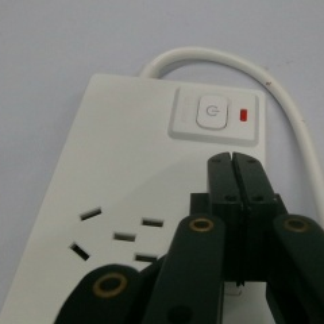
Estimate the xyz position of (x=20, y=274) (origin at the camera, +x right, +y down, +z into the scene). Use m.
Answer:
(-0.047, 0.038, 0.105)

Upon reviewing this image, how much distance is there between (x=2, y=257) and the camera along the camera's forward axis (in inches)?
5.32

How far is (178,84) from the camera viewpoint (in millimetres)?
139

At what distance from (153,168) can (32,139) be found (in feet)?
0.256

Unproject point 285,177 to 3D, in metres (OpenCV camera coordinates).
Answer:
(0.062, 0.008, 0.139)

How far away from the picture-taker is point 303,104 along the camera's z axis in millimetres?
159

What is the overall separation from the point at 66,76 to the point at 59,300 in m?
0.129

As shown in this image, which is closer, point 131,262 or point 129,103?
point 131,262

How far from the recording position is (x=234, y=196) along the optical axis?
8.0cm

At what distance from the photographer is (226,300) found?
0.253 ft

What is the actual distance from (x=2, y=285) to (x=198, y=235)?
0.333 feet

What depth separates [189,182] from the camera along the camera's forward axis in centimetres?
11.5

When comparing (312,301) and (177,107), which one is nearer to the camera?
(312,301)

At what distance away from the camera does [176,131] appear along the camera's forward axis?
0.125 metres

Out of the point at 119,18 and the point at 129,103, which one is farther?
the point at 119,18

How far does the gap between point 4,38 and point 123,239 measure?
16.6cm

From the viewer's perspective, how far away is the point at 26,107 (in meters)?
0.173
